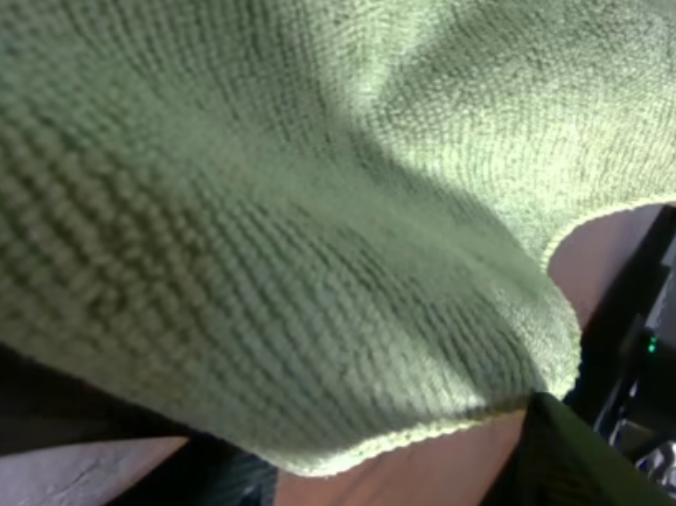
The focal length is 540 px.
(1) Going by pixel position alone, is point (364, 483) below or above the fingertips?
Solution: below
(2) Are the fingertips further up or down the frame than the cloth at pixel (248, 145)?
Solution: down
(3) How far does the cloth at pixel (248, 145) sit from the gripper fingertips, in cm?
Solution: 5.4 cm
